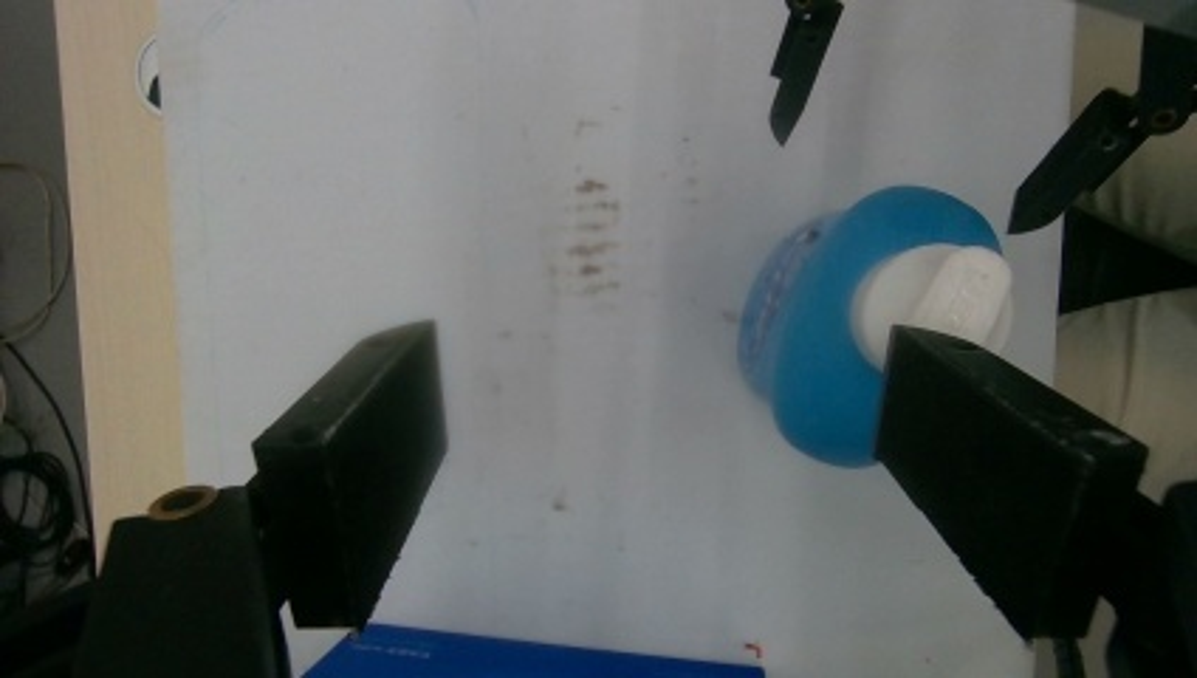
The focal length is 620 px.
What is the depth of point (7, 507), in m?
1.188
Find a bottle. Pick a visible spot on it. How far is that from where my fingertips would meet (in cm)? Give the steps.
Where the fingertips would meet: at (651, 380), depth ≈ 11.4 cm
Bottle: at (811, 340), depth ≈ 17.1 cm
Ahead = object depth - fingertip depth = 17.1 - 11.4 = 5.7 cm
Right of the fingertips ≈ 4.9 cm
Down from the fingertips ≈ -0.7 cm
Distance = √(ahead² + right² + down²) = √(5.7² + 4.9² + (-0.7)²) = 7.5 cm
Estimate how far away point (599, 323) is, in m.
0.343
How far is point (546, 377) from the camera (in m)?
0.350
